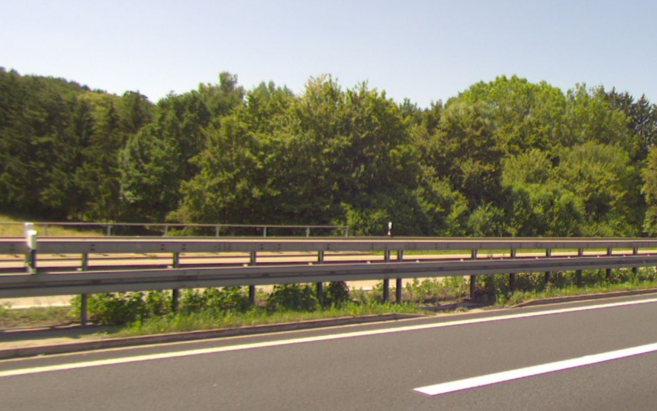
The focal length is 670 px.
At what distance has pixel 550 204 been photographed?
41774mm

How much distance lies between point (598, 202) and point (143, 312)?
139 ft

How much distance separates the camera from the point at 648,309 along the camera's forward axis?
12.7m

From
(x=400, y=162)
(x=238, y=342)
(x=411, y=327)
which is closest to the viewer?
(x=238, y=342)

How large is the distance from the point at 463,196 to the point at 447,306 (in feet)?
83.5

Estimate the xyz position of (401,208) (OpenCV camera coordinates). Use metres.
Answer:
(3.93, 0.12, 35.59)

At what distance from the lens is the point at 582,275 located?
54.2 ft

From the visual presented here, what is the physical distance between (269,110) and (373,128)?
572 cm

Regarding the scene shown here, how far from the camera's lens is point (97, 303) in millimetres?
11056

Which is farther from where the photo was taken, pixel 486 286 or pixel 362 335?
pixel 486 286

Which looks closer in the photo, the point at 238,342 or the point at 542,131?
the point at 238,342

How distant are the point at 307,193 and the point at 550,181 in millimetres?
17660

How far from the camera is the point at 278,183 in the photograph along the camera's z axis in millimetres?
36705

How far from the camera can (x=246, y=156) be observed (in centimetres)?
3395

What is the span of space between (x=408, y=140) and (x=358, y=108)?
154 inches

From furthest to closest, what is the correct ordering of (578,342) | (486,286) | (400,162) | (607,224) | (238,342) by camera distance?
(607,224), (400,162), (486,286), (238,342), (578,342)

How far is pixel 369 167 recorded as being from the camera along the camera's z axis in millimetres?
35348

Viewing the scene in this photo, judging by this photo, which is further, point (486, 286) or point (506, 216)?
point (506, 216)

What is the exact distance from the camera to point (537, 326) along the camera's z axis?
10513 mm

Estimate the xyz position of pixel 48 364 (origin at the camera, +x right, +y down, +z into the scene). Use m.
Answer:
(-3.24, 1.80, 8.39)

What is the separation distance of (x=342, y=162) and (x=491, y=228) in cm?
940

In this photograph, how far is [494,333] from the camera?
9793 mm

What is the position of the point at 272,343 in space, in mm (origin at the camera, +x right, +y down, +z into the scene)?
(-758, 1849, 9472)
